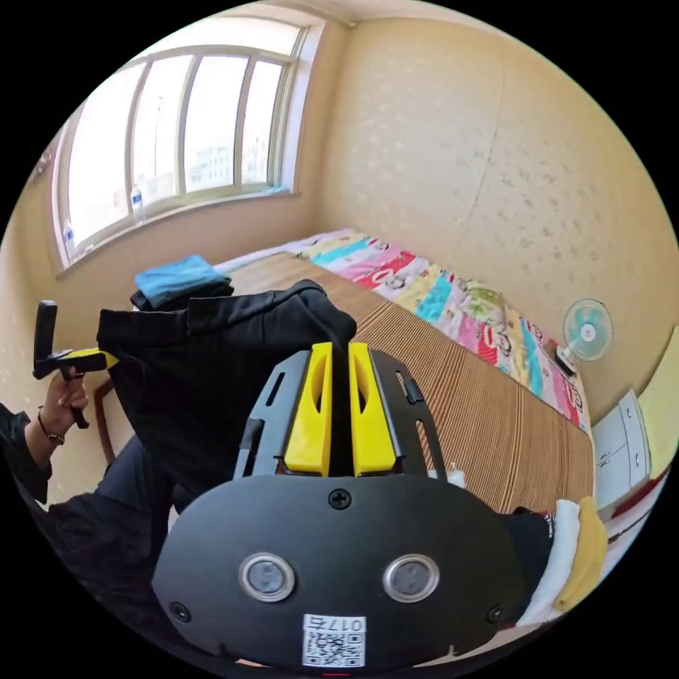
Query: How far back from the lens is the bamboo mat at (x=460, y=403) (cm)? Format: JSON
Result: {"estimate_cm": 59.0}
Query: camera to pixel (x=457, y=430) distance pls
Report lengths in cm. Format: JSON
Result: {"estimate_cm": 52.0}
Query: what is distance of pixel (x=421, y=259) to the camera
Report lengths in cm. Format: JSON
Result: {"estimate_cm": 141.4}
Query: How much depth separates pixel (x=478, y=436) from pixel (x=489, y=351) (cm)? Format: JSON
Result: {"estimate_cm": 29.0}
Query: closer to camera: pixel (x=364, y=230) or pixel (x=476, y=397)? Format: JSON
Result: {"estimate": "pixel (x=476, y=397)"}
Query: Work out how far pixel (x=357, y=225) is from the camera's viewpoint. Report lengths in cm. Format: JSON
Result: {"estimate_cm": 164.4}
